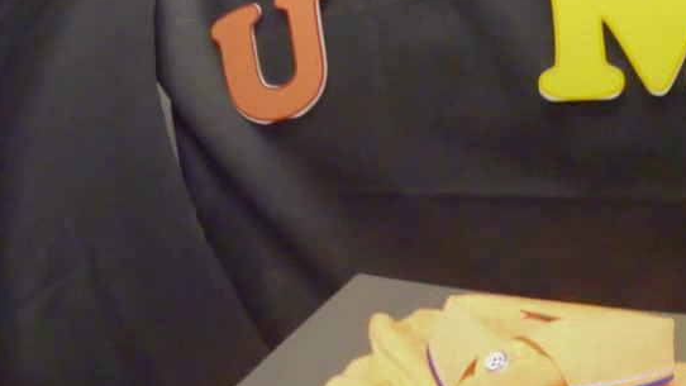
distance from the surface at x=447, y=95 to the surface at x=466, y=82 (cm)? Leave out the unit. Answer: 3.6
distance from the surface at x=529, y=190 to the surface at x=527, y=189 (cm)? Leave out the unit. Answer: 0.5
distance from the surface at x=514, y=80 to the surface at x=433, y=174 (cm)? Leave out the unit. Answer: 21.3
